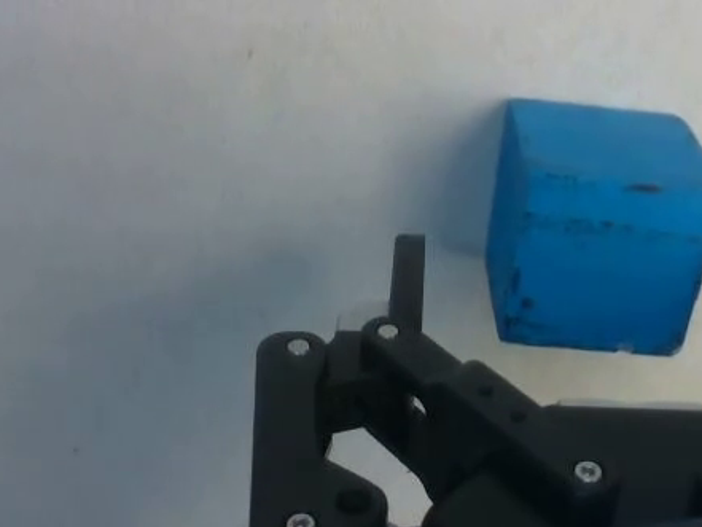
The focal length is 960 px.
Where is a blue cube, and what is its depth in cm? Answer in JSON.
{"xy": [604, 225], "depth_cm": 23.7}
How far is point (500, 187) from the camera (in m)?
0.273
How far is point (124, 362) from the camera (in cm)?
31.3
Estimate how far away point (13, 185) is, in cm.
27.8
